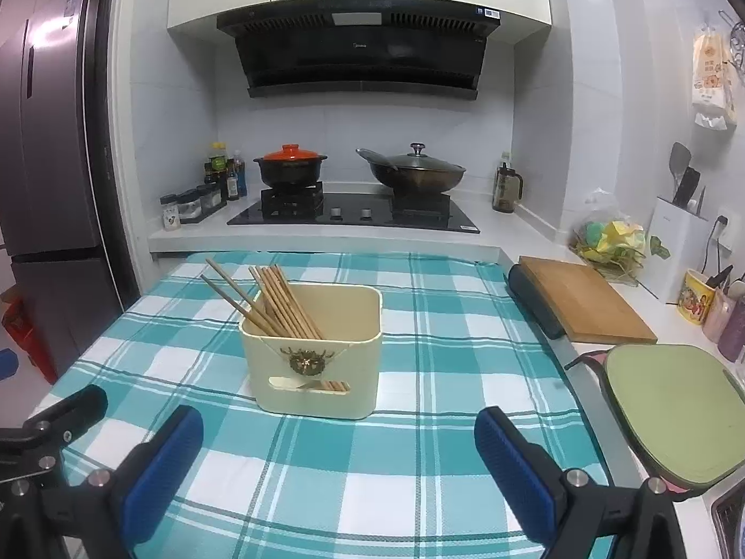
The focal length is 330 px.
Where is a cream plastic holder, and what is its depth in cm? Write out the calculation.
Location: (287, 370)
Opposite edges: (243, 345), (380, 354)
Size in pixels = √((380 − 243)² + (354 − 345)²) = 137 px
Physical size ≈ 15.1 cm
Depth = focal length × physical size ÷ size in pixels = 330 × 15.1 ÷ 137 = 36.4 cm
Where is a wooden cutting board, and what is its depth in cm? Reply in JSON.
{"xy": [591, 312], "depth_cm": 45.3}
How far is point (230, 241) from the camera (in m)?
0.871
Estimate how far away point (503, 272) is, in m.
0.751
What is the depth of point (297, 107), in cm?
115.6
